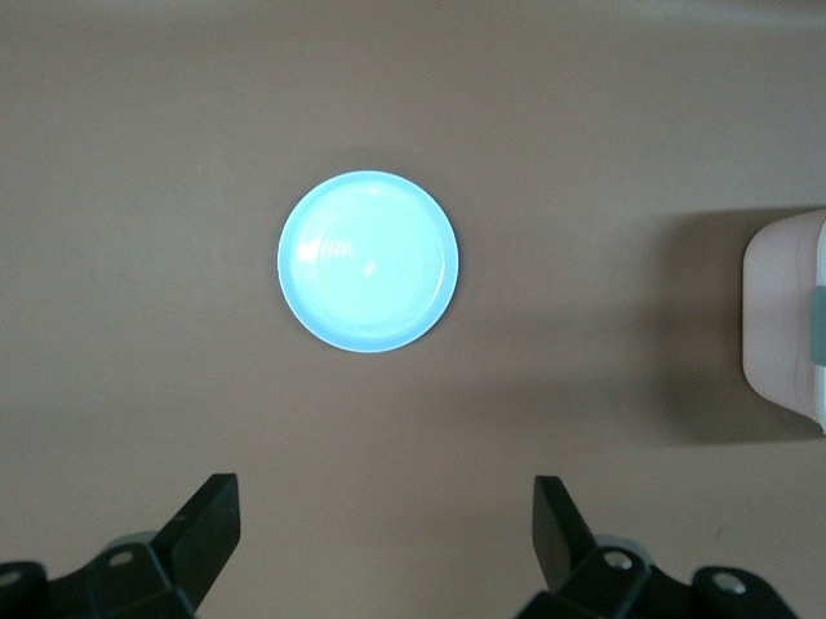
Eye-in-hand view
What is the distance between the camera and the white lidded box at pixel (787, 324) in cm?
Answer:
45.7 centimeters
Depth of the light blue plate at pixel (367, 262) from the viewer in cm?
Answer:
52.7 centimeters
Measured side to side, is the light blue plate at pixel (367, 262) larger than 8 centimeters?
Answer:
yep
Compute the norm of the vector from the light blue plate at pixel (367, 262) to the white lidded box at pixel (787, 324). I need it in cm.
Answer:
40.6 centimeters
